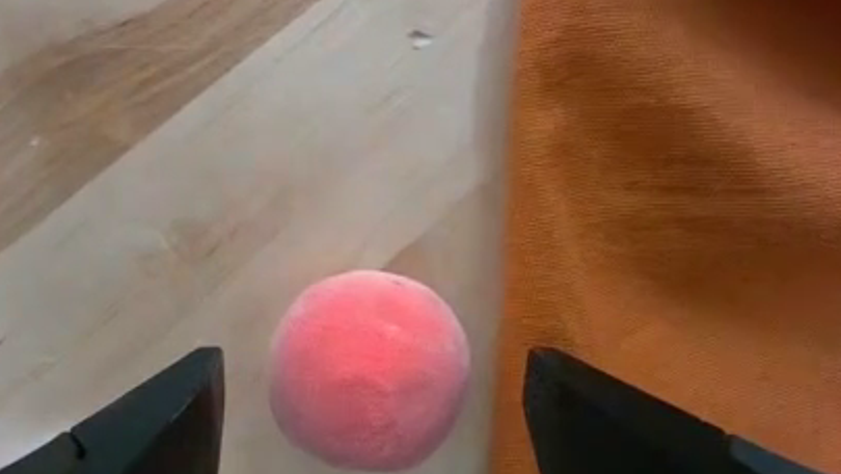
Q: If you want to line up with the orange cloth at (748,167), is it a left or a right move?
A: Right, that's it.
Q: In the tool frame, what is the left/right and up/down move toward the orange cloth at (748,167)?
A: It's 58 millimeters right and 33 millimeters up.
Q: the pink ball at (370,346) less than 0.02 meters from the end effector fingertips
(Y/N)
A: Y
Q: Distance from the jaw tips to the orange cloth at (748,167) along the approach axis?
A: Still 11 millimeters.
